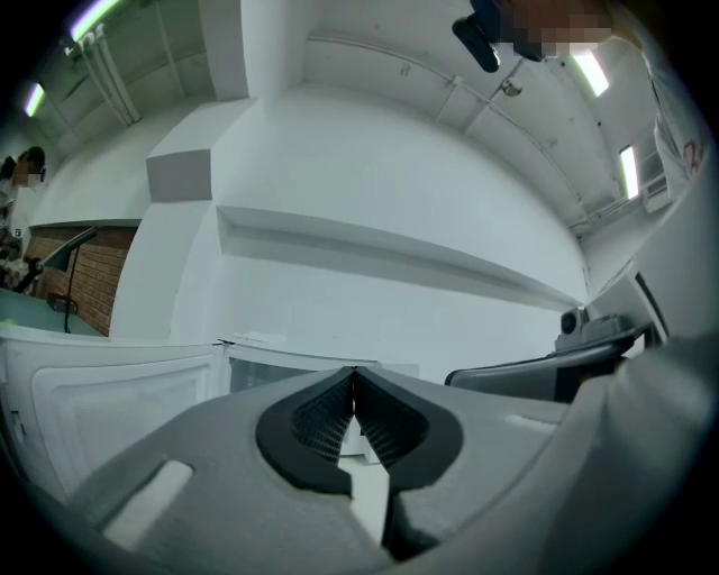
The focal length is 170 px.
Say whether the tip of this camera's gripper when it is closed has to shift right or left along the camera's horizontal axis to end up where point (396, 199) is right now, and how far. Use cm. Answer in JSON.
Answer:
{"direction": "right", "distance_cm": 17.9}

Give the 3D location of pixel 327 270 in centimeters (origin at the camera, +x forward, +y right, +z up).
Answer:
(75.9, -13.3, 6.8)

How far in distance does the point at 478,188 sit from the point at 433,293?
91.2cm

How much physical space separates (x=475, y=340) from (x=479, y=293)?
294 millimetres

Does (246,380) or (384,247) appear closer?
(246,380)

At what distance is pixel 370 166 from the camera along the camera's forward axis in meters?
0.776

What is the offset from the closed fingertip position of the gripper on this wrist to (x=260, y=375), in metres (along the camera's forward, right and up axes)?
(0.410, -0.355, -0.274)

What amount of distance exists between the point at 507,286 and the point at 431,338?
0.813 metres

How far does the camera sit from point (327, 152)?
74.5 cm

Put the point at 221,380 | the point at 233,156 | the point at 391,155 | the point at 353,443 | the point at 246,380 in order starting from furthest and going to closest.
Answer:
the point at 391,155
the point at 233,156
the point at 246,380
the point at 353,443
the point at 221,380

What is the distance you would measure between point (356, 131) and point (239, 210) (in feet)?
2.792

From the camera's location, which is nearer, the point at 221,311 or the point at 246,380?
the point at 246,380

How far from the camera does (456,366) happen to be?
2.572 ft

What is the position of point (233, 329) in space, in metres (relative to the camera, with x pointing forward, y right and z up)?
(0.607, -0.516, -0.187)

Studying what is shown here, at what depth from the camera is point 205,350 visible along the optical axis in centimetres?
23.1

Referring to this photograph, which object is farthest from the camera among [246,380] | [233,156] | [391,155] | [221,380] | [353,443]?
[391,155]

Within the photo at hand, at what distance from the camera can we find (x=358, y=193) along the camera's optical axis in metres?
0.708

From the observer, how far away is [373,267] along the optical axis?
811mm

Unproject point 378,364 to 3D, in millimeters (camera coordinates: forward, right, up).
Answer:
(356, 47, -178)

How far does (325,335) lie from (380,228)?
0.502 meters

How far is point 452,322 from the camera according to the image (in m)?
0.837

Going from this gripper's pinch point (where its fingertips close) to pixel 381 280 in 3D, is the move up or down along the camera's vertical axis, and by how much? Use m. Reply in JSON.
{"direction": "up", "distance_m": 0.076}

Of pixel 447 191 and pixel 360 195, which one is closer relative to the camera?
pixel 360 195

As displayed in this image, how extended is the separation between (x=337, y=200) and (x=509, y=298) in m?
1.327

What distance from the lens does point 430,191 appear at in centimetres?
82.8

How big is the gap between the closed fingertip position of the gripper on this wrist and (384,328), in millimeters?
668

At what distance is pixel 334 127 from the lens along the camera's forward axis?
82.2cm
